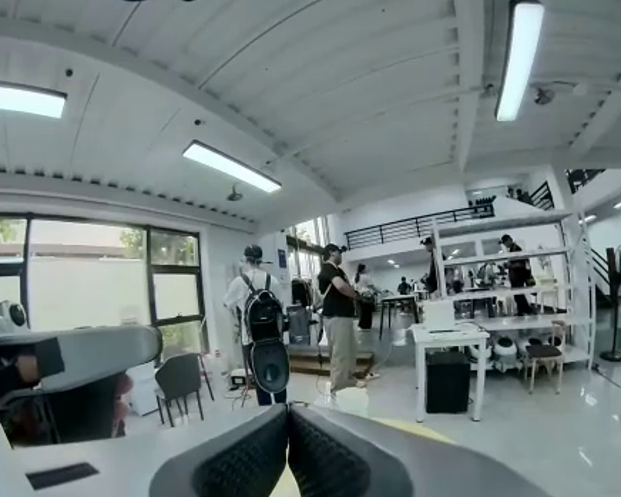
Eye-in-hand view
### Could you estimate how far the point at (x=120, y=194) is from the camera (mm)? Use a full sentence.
The depth of the point at (x=120, y=194) is 2264 millimetres.

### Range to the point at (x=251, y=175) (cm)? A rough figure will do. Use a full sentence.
The camera sees the point at (x=251, y=175) at a depth of 221 centimetres.

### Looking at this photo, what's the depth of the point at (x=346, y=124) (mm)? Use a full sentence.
The camera is separated from the point at (x=346, y=124) by 2151 millimetres.

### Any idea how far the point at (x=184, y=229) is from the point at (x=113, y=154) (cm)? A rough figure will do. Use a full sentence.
Going straight from the point at (x=184, y=229) to the point at (x=113, y=154) covers 172 centimetres.

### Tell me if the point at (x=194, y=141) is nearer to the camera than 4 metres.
Yes.

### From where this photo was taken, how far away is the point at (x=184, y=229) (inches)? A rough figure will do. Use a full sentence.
Along the camera's viewing axis, the point at (x=184, y=229) is 129 inches out.

